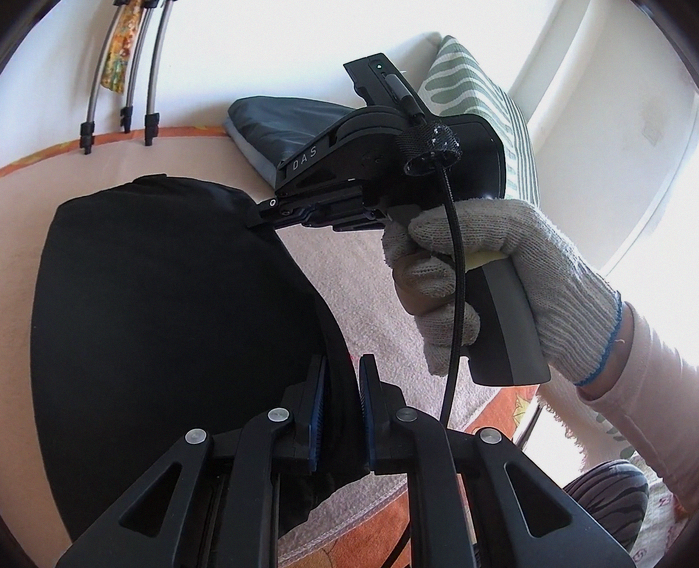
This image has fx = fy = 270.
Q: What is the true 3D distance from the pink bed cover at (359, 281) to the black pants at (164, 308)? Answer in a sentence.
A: distance from the pink bed cover at (359, 281) to the black pants at (164, 308) is roughly 6.6 in
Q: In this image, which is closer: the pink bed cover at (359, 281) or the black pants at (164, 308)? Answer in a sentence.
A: Of the pink bed cover at (359, 281) and the black pants at (164, 308), the shallower in depth is the black pants.
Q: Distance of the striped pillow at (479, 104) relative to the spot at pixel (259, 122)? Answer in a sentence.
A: The spot at pixel (259, 122) and the striped pillow at (479, 104) sit about 19.2 in from each other.
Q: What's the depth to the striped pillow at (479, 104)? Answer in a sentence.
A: The camera's distance to the striped pillow at (479, 104) comes out to 18.5 in.
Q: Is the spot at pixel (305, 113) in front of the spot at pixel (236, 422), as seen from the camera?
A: no
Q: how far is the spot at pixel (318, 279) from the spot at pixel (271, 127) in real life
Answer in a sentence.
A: The spot at pixel (318, 279) lies at a distance from the spot at pixel (271, 127) of about 8.6 in.
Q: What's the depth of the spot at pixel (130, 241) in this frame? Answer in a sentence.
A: Along the camera's viewing axis, the spot at pixel (130, 241) is 5.2 in out.
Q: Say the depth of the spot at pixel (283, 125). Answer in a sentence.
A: The spot at pixel (283, 125) has a depth from the camera of 13.2 in.
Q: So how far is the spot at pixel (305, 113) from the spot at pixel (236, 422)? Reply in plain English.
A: Straight-line distance, the spot at pixel (305, 113) to the spot at pixel (236, 422): 17.7 in.
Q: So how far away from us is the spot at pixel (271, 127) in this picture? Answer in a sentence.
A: Along the camera's viewing axis, the spot at pixel (271, 127) is 11.6 in out.
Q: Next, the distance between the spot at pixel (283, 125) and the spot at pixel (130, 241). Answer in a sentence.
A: The spot at pixel (130, 241) lies at a distance from the spot at pixel (283, 125) of about 11.3 in.
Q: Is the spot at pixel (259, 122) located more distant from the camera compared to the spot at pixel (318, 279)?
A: yes
